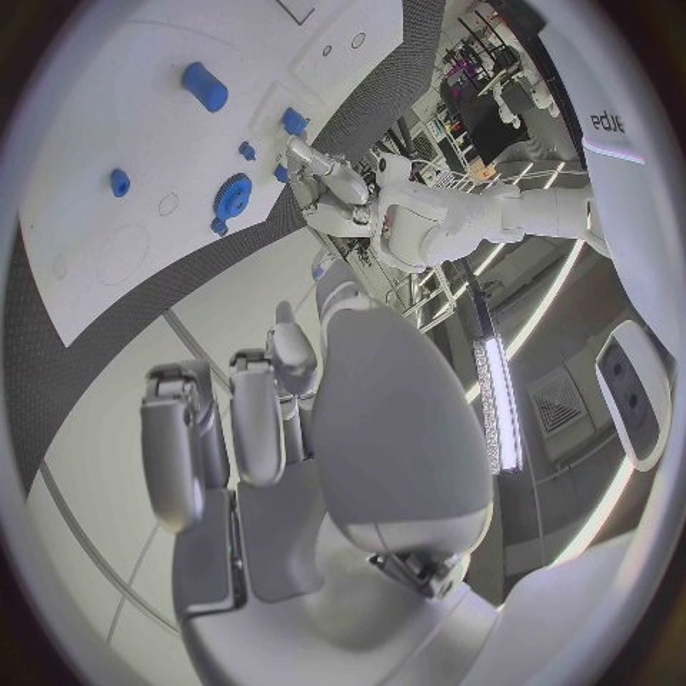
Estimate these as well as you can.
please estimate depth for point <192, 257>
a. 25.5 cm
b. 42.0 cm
a. 25.5 cm

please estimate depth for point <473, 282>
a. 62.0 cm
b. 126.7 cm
a. 62.0 cm

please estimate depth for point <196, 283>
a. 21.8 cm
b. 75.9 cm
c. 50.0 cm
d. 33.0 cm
d. 33.0 cm

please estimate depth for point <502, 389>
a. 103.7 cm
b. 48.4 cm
b. 48.4 cm

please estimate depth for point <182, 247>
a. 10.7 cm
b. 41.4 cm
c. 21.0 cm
c. 21.0 cm

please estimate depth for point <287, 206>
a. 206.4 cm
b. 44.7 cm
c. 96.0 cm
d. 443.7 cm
b. 44.7 cm

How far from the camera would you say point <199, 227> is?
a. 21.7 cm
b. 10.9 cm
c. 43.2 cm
a. 21.7 cm

